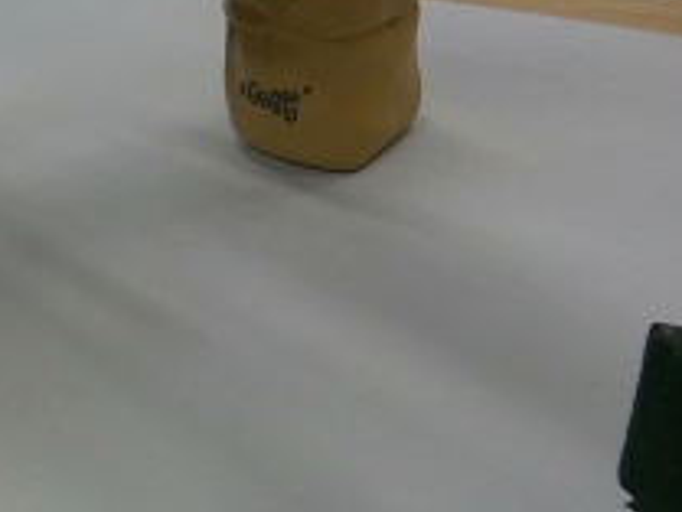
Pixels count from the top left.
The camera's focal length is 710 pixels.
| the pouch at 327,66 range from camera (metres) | 0.276 |
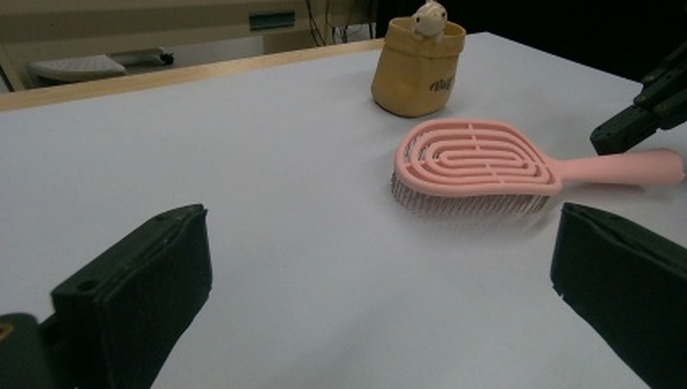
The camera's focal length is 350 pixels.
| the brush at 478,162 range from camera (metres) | 0.232 |
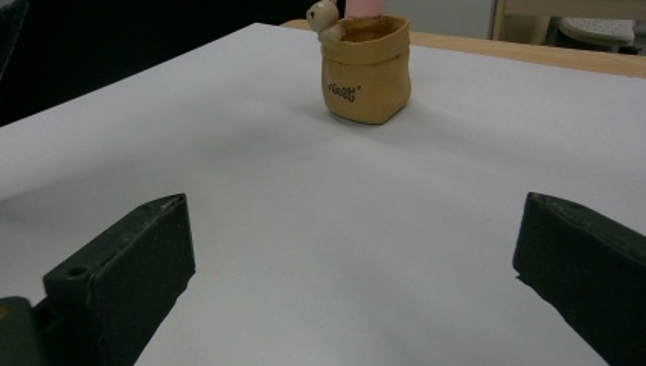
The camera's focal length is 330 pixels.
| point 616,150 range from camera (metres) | 0.227 |
